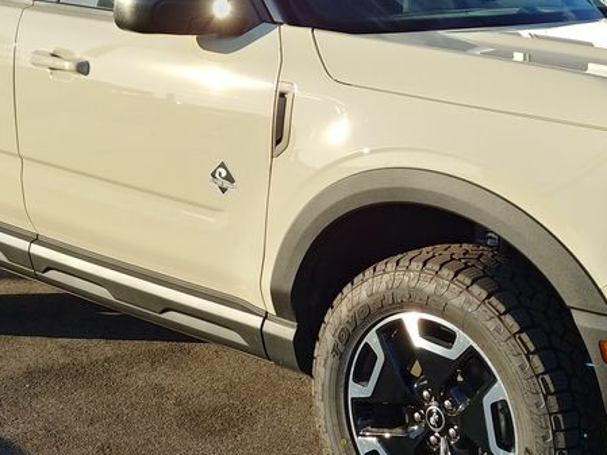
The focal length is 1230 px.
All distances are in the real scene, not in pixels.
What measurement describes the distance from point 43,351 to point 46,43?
1.47 m

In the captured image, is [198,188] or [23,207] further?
[23,207]

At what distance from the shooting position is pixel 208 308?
3.78 m

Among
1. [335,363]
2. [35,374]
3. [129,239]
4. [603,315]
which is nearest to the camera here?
[603,315]

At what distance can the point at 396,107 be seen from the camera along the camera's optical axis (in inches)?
126

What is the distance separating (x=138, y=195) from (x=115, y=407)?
0.99m

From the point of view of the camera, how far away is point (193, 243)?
3784 millimetres

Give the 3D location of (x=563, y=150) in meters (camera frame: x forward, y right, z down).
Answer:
(2.84, 0.61, -0.18)

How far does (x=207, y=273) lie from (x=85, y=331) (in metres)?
1.75

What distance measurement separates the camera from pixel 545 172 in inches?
113

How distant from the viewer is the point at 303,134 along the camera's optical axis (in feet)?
11.1

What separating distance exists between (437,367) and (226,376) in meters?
1.78

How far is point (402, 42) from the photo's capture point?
10.9 feet

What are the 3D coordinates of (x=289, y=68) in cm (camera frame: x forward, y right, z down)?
(344, -4, -45)

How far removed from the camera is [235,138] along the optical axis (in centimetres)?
356

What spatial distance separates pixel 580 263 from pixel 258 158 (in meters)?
1.07

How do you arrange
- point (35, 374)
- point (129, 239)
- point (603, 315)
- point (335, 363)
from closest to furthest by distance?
1. point (603, 315)
2. point (335, 363)
3. point (129, 239)
4. point (35, 374)

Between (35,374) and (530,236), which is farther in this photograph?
(35,374)

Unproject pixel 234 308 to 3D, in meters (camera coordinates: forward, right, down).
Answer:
(3.74, -0.21, 0.24)

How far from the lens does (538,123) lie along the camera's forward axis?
290 cm

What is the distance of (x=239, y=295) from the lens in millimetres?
3713

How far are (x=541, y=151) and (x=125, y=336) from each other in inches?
111

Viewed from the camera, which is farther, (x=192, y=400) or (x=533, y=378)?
(x=192, y=400)
